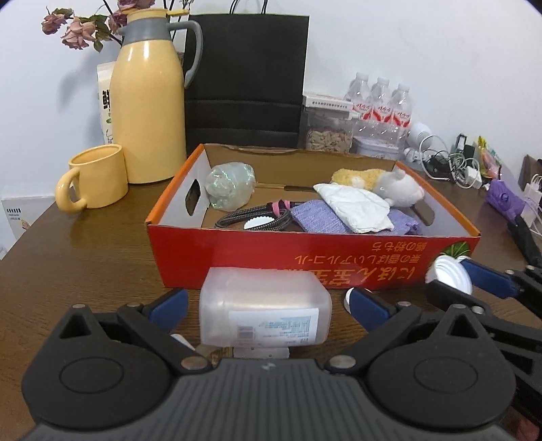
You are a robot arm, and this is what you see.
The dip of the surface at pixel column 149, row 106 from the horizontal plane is 87 deg.
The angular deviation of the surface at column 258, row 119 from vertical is 2 deg.
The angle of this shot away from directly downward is 58 deg.
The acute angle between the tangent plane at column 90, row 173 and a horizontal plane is 87 deg.
